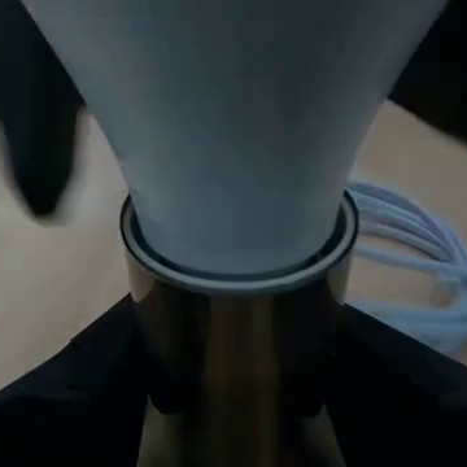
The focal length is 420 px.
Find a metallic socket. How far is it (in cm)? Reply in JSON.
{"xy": [238, 331], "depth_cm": 6.6}
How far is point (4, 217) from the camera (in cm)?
31.3
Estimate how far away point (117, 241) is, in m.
0.263
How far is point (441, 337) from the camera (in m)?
0.166
